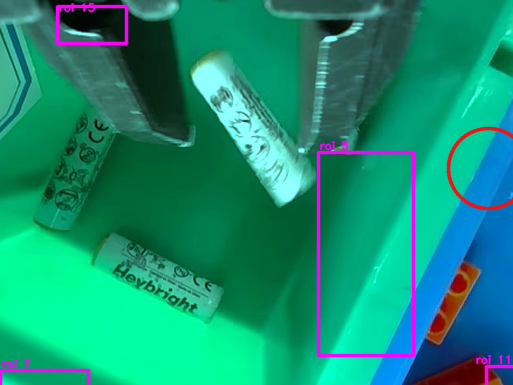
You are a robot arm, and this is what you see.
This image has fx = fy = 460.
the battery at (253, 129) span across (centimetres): 1.4
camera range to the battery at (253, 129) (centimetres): 13.3
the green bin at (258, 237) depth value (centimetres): 18.8
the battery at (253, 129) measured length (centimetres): 4.8
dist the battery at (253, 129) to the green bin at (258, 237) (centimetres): 6.9
